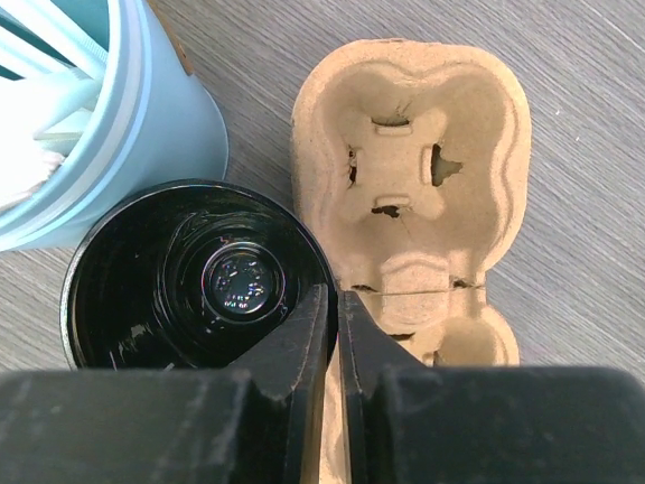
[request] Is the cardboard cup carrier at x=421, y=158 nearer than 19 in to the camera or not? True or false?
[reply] true
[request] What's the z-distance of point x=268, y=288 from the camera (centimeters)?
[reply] Looks like 22.6 cm.
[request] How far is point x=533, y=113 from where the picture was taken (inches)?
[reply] Approximately 10.6 in.
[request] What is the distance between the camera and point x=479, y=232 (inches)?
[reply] I'd say 8.3 in.
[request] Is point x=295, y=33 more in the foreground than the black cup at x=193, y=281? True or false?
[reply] false
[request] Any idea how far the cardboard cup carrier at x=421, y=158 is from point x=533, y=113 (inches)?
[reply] It comes to 3.8 in.
